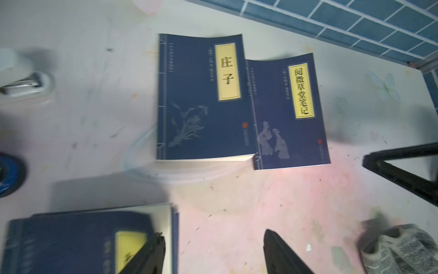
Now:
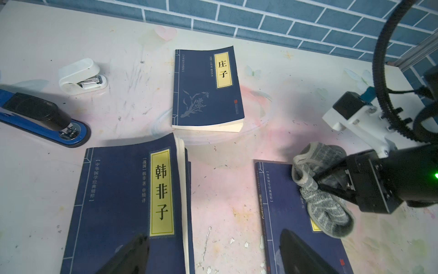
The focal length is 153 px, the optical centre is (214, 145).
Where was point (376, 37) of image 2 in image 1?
[410, 32]
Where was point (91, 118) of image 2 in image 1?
[28, 146]
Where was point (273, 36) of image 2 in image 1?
[292, 18]
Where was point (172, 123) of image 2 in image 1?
[156, 156]
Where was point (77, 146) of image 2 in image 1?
[5, 195]
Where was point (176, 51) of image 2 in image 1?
[161, 36]
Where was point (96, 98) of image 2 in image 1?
[36, 110]
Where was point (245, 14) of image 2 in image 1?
out of view
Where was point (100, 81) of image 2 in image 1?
[40, 84]
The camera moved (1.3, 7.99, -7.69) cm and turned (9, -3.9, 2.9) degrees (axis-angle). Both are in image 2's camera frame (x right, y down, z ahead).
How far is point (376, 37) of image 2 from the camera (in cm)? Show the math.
Match in image 1: (410, 32)
Lens distortion: small, but non-square pixels can throw off triangulation
Depth: about 47.6 cm
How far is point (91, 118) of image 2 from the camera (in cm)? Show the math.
Match in image 1: (28, 146)
Lens distortion: small
With the camera's turn undone = (28, 146) rotated by (-9, 3.9, -2.9) degrees = (50, 178)
Parallax in y = 178 - 118 = 60 px
Pixels from centre = 178 - 145 = 33 px
Depth = (focal length * move down - pixels from centre * move ahead) / parallax = (153 * 7.99 - 33 * (-7.69)) / 60 = (1222.47 - (-253.77)) / 60 = 1476.24 / 60 = 24.6 cm
